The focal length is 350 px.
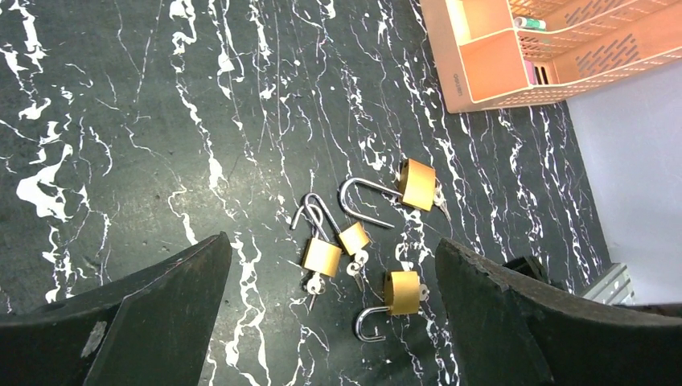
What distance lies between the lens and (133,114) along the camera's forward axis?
29.0 centimetres

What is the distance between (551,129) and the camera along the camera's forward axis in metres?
0.653

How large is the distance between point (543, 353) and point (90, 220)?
0.991 ft

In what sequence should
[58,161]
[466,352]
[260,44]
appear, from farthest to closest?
[260,44] → [58,161] → [466,352]

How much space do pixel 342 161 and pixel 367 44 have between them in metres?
0.163

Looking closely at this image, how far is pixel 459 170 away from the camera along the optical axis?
498 mm

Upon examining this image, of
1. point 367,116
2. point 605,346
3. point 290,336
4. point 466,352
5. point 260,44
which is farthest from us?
point 367,116

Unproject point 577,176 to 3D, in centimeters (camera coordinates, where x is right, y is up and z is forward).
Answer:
(48.2, 3.9, 68.2)

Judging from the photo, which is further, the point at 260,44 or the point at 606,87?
the point at 606,87

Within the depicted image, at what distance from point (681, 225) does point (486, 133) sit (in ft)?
1.435

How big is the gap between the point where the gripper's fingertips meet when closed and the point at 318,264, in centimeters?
20.4

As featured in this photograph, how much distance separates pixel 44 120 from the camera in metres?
0.258

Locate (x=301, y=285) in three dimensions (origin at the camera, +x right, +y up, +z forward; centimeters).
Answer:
(-3.3, -8.9, 34.9)

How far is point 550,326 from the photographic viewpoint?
0.068 m

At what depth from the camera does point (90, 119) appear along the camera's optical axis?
0.899ft

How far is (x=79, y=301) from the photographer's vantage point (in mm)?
75

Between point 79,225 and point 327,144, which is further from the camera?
point 327,144

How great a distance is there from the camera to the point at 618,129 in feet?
2.189

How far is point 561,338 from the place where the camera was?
0.065 meters

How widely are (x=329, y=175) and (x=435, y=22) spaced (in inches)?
11.43

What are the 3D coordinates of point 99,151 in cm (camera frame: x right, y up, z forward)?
(-18.7, 3.6, 27.4)

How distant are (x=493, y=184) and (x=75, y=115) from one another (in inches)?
20.56

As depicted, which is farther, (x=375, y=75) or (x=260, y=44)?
(x=375, y=75)

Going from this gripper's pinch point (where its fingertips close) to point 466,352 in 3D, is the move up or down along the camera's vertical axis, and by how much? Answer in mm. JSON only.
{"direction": "down", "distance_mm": 33}

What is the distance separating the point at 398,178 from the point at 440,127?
11.6 centimetres

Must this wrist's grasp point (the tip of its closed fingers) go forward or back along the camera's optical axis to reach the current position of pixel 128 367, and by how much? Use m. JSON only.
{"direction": "back", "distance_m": 0.073}

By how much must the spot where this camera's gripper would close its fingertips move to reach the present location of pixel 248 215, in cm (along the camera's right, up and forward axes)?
(-8.0, -0.1, 18.0)
